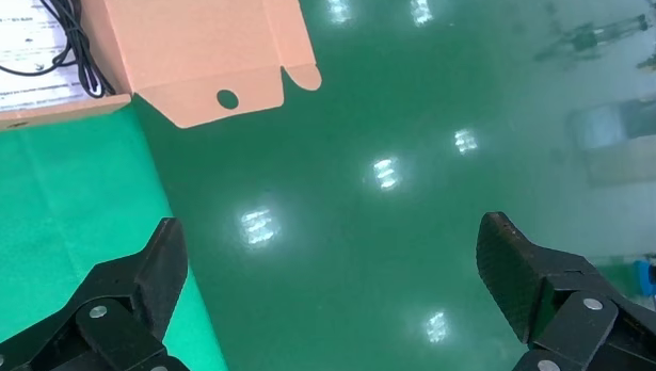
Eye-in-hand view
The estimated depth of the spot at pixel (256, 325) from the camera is 52.0 centimeters.
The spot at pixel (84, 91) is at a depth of 42.5 centimeters.
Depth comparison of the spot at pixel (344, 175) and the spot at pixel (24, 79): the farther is the spot at pixel (344, 175).
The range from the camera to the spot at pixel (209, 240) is 49.6 centimeters.
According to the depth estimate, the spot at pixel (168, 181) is 47.3 centimeters from the camera.
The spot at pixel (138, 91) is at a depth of 43.4 centimeters.
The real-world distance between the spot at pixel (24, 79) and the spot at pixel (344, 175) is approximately 40.6 centimeters.
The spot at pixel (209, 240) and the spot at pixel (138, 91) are 16.9 centimeters apart.
